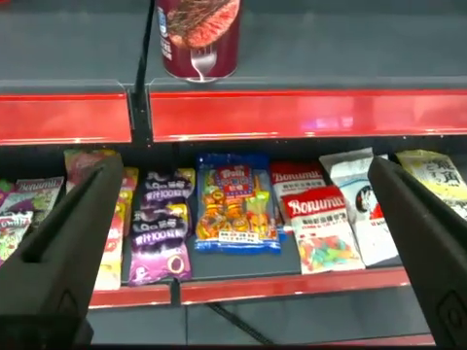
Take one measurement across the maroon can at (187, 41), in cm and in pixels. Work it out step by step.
True size ≈ 5.9 cm
Edges: (161, 41), (237, 41)
Size in the image = 237 − 161 = 76 px
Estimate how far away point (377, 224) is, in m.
0.632
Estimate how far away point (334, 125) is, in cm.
26.8
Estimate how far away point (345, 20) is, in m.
0.354
